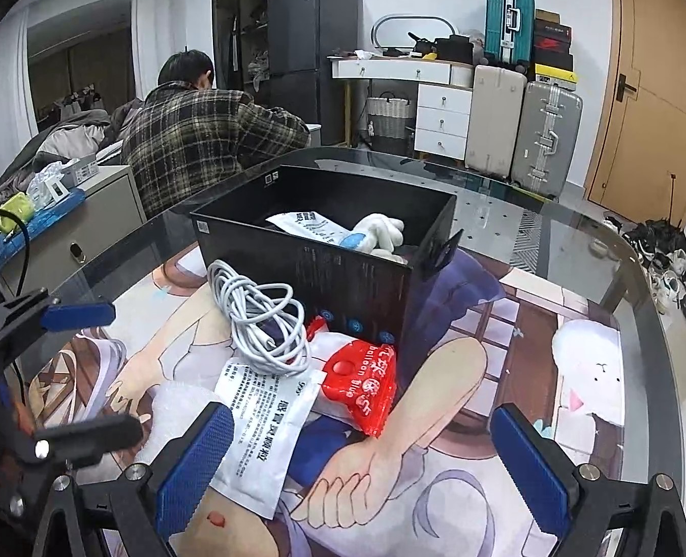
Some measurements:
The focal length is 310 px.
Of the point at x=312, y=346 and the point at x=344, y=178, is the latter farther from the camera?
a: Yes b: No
a: Yes
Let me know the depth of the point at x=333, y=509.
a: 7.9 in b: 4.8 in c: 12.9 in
b: 4.8 in
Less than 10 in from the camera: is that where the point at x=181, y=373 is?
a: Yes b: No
a: Yes
